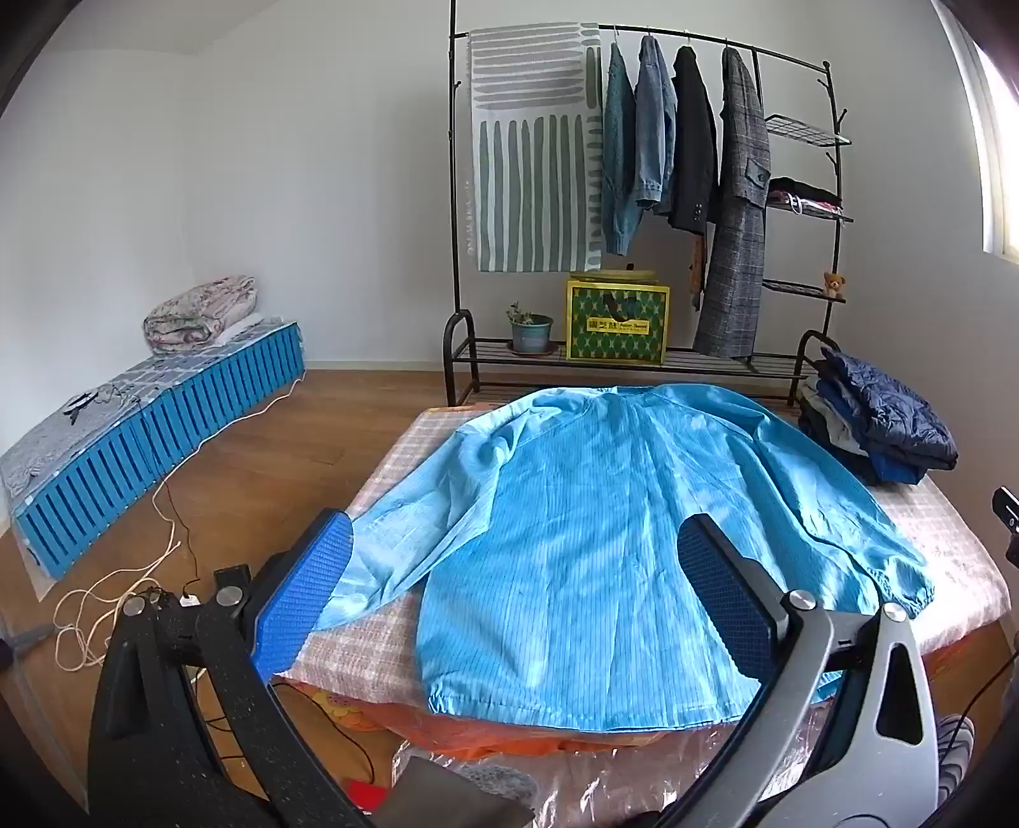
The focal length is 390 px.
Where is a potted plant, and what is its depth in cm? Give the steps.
Position in the image: (532, 328)
Edges: (526, 353), (529, 313)
Apparent size = √((529 − 526)² + (353 − 313)²) = 40 px
Real size ≈ 14.2 cm
Depth = focal length × real size / apparent size = 390 × 14.2 / 40 = 138.4 cm
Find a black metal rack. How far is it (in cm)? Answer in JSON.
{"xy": [801, 366], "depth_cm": 131.6}
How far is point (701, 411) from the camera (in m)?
0.772
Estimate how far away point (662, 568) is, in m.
0.425
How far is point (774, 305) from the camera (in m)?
1.399
